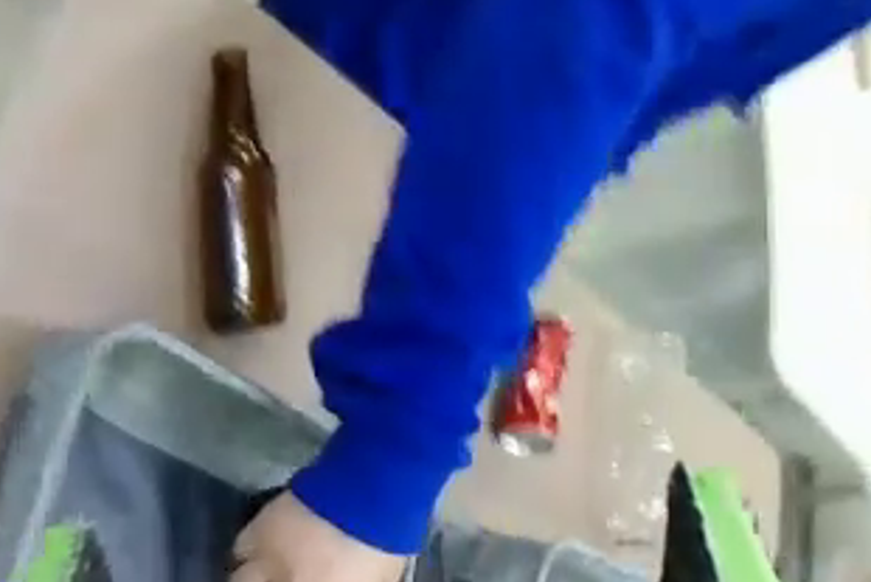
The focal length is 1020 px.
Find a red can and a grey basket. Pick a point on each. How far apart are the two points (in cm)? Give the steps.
Red can: pixel (526, 397), depth ≈ 88.7 cm
Grey basket: pixel (141, 440), depth ≈ 61.8 cm
Gap in the image plane ≈ 28.8 cm
Depth gap = 88.7 - 61.8 = 26.9 cm
Distance = √(gap in the image plane² + depth gap²) = √(28.8² + 26.9²) = 39.4 cm
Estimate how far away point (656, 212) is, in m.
2.694
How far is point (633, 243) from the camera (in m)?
2.694
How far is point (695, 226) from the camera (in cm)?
257.6
